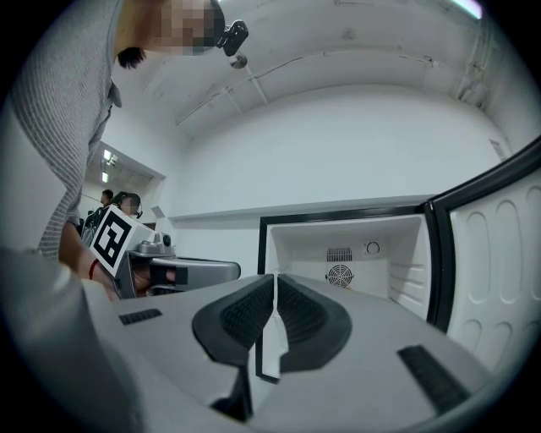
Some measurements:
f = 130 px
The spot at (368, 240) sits 1.3 ft from the camera.
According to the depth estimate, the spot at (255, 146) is 4.8 ft from the camera.
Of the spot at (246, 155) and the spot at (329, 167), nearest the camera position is the spot at (329, 167).
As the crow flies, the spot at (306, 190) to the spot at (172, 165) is 9.2 ft.
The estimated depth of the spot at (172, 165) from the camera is 7.3 ft.
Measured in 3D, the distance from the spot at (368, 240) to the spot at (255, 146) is 5.0 ft.
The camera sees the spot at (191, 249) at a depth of 5.0 ft.
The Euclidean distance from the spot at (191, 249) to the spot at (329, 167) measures 6.2 ft.
